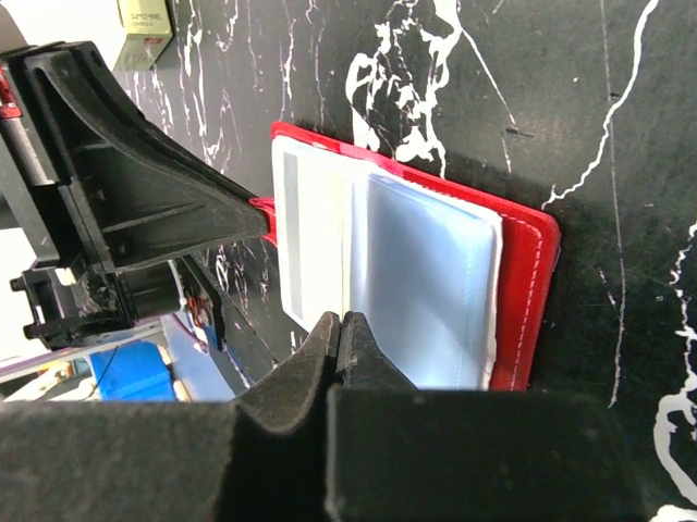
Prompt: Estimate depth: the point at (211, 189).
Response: ~23.6 centimeters

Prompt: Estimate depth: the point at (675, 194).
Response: ~9.5 centimeters

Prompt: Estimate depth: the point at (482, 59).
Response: ~12.7 centimeters

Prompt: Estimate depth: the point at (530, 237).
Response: ~12.2 centimeters

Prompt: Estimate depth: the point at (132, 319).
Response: ~48.5 centimeters

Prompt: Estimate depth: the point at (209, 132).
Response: ~34.0 centimeters

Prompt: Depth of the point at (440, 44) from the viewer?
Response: ~13.9 centimeters

